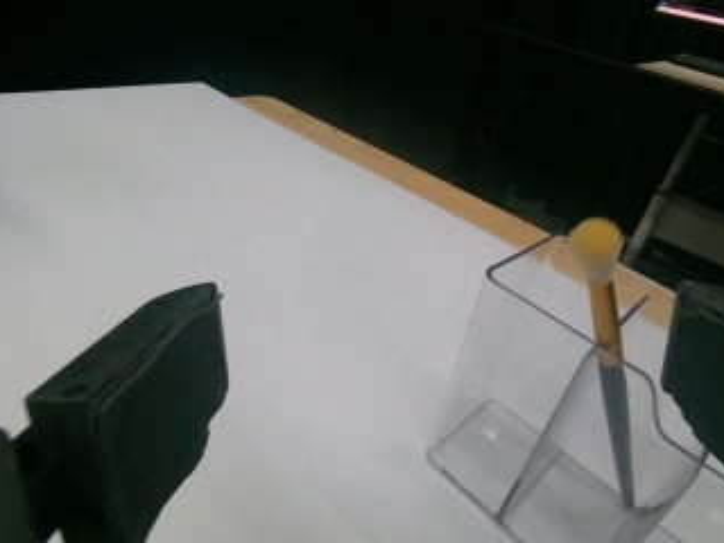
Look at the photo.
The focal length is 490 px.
Of the pair the holder @ 532,451 and the surface at 173,358, the one farther out is the holder @ 532,451.
The z-distance from the camera to the surface at 686,123 is 162.7cm.
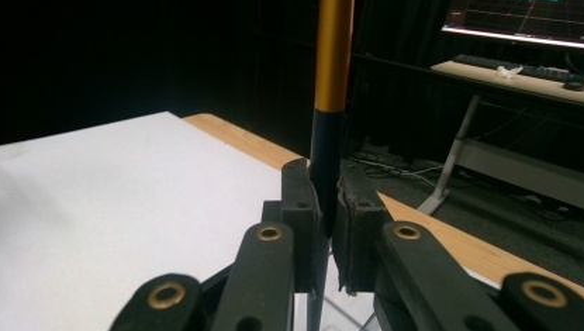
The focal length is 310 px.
Of the pair the surface at 560,47 and the surface at 455,85, the one farther out is the surface at 560,47.
The z-distance from the camera to the monitor @ 519,17 is 124.2cm.
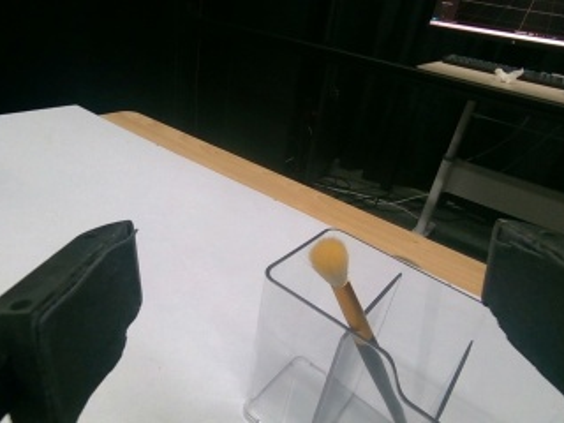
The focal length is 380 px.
Of the pair the surface at 413,78 and the brush @ 341,284, the one farther out is the surface at 413,78.
The z-distance from the camera to the surface at 487,44 is 153.9cm.
